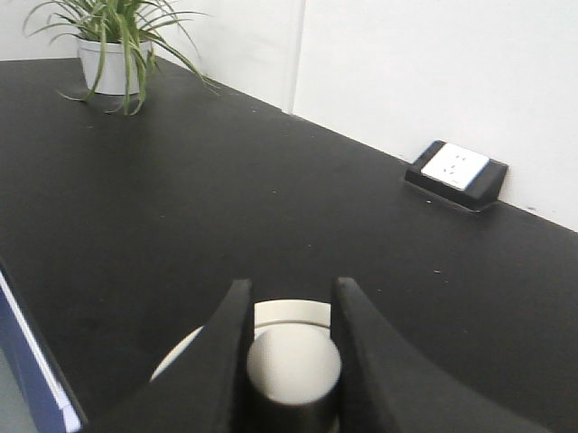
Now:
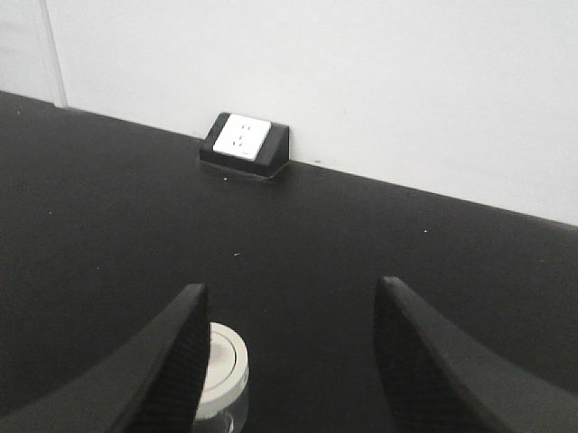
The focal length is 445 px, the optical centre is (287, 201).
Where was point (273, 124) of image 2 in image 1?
[491, 160]
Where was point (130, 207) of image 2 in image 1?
[339, 204]
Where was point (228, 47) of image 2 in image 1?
[463, 79]
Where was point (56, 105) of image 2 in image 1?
[283, 111]
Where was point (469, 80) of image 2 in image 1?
out of view
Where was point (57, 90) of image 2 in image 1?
[287, 98]
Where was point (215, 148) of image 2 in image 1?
[423, 171]
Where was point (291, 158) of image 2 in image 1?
[500, 198]
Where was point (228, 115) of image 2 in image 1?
[443, 143]
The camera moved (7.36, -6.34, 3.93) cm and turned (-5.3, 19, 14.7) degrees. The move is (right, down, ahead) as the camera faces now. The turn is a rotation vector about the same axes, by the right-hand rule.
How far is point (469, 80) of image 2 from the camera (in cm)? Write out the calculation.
Match in image 1: out of view, so can't triangulate
Estimated depth ≈ 66.7 cm
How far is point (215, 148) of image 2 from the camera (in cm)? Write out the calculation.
Match in image 1: (423, 171)
Lens distortion: small
With the camera's turn undone = (423, 171) rotated by (5.3, -19, -14.7) degrees = (257, 117)
Shift in x = 257 − 215 = 42 px
Pixels from centre = 257 − 287 = -30 px
Depth = (focal length × move right − pixels from centre × move ahead) ÷ shift = (445 × 7.36 − (-30) × 3.93) ÷ 42 = (3275.2 − (-117.9)) ÷ 42 = 3393.1 ÷ 42 = 80.8 cm
